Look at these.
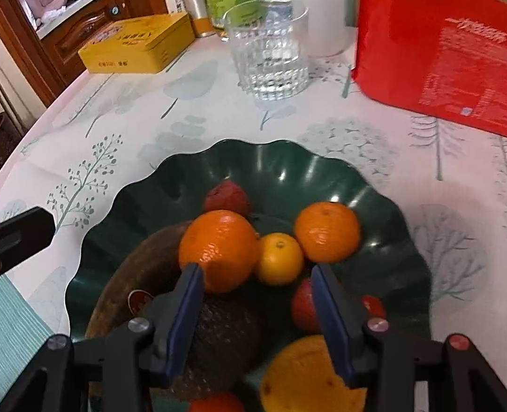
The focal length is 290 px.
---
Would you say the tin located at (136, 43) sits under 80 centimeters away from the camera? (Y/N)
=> Y
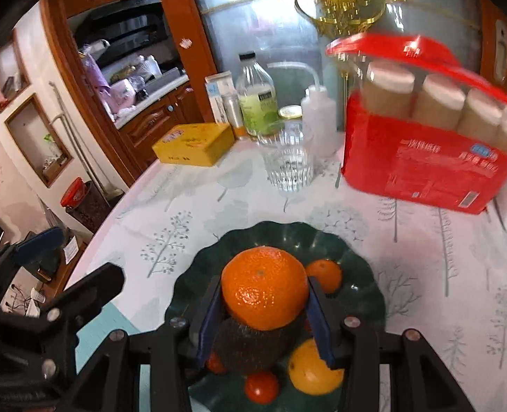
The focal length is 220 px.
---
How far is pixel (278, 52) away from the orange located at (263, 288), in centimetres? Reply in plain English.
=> Between pixel (278, 52) and the orange located at (263, 288), the distance is 48.6 centimeters.
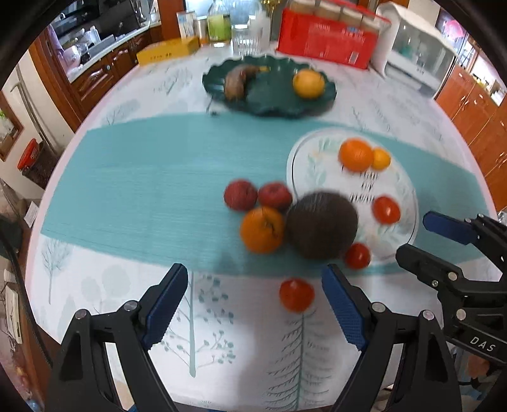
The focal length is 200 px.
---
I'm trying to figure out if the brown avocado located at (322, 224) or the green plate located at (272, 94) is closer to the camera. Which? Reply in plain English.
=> In this photo, of the brown avocado located at (322, 224) and the green plate located at (272, 94), the one closer to the camera is the brown avocado.
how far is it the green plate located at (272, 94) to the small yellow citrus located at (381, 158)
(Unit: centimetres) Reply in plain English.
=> The vector from the green plate located at (272, 94) to the small yellow citrus located at (381, 158) has a length of 20.2 centimeters.
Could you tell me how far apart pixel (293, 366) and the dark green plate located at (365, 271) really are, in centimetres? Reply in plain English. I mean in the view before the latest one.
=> The distance separating pixel (293, 366) and the dark green plate located at (365, 271) is roughly 12.5 centimeters.
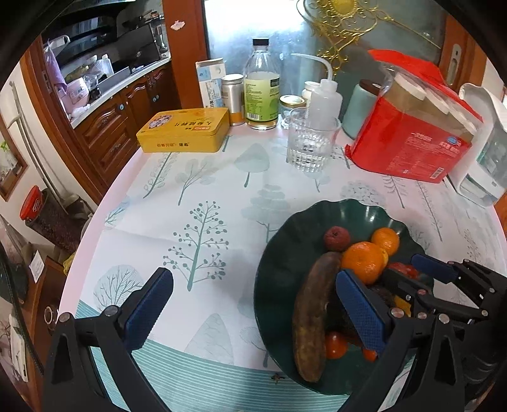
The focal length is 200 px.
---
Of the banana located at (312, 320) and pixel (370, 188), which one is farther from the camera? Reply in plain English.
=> Of pixel (370, 188) and the banana located at (312, 320), the camera is farther from pixel (370, 188).
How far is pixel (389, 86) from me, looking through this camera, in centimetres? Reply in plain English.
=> Pixel (389, 86) sits 17.9 centimeters from the camera.
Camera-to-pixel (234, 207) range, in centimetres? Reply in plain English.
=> Pixel (234, 207) is at a depth of 27.5 centimeters.
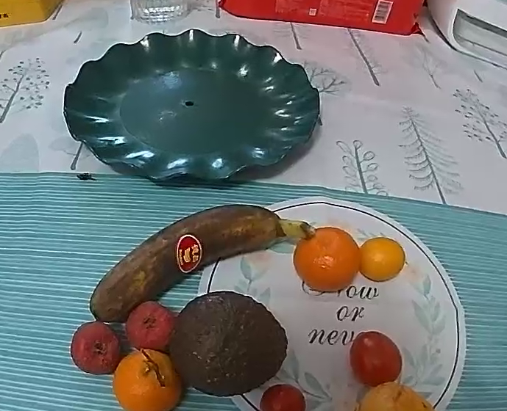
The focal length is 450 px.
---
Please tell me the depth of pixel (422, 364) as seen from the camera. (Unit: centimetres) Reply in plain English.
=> From the lens, pixel (422, 364) is about 29.4 centimeters away.
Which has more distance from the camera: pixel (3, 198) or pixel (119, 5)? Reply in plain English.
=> From the camera's viewpoint, the farther of pixel (119, 5) and pixel (3, 198) is pixel (119, 5).
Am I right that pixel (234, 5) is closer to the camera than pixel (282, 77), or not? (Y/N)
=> N
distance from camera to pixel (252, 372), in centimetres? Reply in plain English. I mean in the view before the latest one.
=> The estimated depth of pixel (252, 372) from the camera is 15.5 centimeters.
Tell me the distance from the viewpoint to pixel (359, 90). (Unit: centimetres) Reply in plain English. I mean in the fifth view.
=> The range from the camera to pixel (359, 90) is 50.5 centimeters.
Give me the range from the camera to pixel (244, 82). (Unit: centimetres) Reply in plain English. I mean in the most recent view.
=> The camera is separated from pixel (244, 82) by 47.3 centimeters.
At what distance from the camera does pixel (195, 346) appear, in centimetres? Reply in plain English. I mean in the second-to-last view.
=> The depth of pixel (195, 346) is 17.1 centimeters.
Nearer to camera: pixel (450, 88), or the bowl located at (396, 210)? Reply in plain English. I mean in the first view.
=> Looking at pixel (450, 88) and the bowl located at (396, 210), the camera sits closer to the bowl located at (396, 210).
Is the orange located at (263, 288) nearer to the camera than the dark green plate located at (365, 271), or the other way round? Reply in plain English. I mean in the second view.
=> The dark green plate located at (365, 271) and the orange located at (263, 288) differ in depth, and the closer of them is the orange.
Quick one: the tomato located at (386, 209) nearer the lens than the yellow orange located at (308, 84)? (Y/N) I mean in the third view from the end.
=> Y
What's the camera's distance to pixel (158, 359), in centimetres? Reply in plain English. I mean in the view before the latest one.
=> Relative to the camera, pixel (158, 359) sits at a depth of 15.8 centimeters.
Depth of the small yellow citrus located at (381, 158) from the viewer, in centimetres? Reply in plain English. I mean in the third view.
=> The range from the camera to the small yellow citrus located at (381, 158) is 21.0 centimeters.
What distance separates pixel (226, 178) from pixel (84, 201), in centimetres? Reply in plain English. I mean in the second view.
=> The actual distance between pixel (226, 178) and pixel (84, 201) is close to 111.9 centimeters.
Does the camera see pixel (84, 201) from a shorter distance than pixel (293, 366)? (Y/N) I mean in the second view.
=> N
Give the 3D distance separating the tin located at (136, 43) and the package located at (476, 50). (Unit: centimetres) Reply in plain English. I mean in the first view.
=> In the real scene, the tin located at (136, 43) and the package located at (476, 50) are separated by 39.0 centimeters, point to point.
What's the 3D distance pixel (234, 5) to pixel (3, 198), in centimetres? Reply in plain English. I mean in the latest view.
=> The vector from pixel (234, 5) to pixel (3, 198) has a length of 41.0 centimeters.
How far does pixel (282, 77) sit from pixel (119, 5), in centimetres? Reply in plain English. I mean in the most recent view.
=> distance from pixel (119, 5) to pixel (282, 77) is roughly 30.8 centimeters
